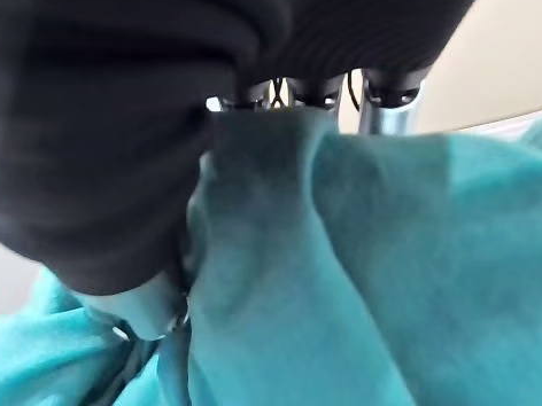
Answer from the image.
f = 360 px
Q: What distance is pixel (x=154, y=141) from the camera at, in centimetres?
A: Close to 6.0 centimetres.
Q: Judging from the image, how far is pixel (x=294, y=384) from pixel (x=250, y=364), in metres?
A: Estimated: 0.010 metres.
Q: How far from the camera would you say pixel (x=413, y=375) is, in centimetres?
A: The depth is 7.9 centimetres.
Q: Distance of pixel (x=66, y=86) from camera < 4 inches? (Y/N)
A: Y.
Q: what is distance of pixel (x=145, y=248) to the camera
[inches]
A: Pixel (x=145, y=248) sits about 2.9 inches away.
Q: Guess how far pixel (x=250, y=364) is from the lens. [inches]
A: 3.1 inches or so.
